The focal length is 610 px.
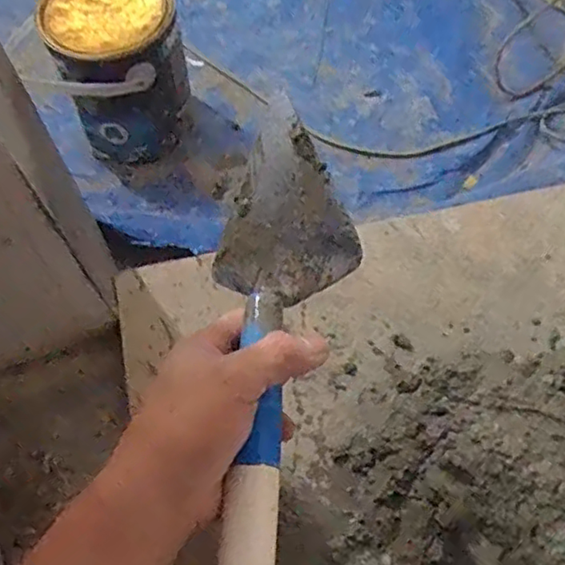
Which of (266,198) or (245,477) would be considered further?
(266,198)

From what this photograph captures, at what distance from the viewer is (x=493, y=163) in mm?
847

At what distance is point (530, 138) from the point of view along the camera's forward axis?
0.866 meters

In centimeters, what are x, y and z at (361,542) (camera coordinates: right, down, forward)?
(7.2, 23.7, 54.4)

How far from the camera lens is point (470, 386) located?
574mm

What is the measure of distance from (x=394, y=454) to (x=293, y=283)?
24.0 cm

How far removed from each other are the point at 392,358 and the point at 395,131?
387 millimetres

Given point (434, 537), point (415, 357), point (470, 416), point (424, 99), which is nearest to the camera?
point (434, 537)

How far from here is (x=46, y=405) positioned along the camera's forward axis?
2.270ft

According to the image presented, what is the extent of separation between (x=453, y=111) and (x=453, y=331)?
39.8cm

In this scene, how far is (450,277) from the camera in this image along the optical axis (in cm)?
67.7

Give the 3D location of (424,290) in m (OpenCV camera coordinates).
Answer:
(0.155, 0.010, 0.669)

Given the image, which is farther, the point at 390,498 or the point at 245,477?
the point at 390,498

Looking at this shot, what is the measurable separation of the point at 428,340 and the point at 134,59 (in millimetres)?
468

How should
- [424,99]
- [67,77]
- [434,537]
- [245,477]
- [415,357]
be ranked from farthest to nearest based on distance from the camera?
[424,99] → [67,77] → [415,357] → [434,537] → [245,477]

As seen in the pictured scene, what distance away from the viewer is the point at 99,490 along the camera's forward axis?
0.263 meters

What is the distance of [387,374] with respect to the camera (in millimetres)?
625

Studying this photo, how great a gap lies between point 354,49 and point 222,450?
822mm

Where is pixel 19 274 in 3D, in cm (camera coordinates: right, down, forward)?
(-24.9, -0.7, 57.0)

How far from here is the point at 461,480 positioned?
0.513m

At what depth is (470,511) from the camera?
1.640ft

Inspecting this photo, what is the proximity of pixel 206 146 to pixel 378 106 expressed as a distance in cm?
25.9

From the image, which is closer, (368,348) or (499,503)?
(499,503)
